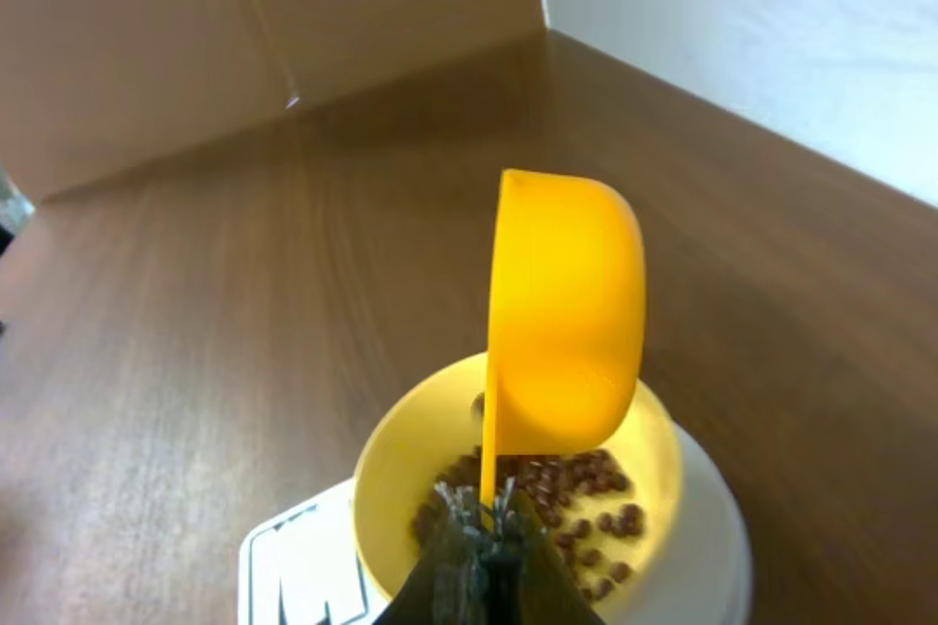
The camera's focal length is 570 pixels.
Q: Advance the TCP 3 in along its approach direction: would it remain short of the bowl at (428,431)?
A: Yes.
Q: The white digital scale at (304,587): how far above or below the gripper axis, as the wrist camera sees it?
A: 5.9 in down.
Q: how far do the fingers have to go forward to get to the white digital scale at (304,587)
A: ~4.2 in.
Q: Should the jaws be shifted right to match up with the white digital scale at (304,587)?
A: No.
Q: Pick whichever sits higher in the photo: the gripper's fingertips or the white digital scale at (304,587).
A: The gripper's fingertips.
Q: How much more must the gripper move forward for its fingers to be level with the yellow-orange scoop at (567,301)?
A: ~0.8 in.
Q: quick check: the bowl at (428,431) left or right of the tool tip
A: Left.
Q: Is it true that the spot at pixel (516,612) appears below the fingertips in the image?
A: Yes.
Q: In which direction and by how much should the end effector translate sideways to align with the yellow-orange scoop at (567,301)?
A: 0.5 in to the right.
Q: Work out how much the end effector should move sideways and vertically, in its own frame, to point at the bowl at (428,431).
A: 1.2 in to the left and 3.0 in down.
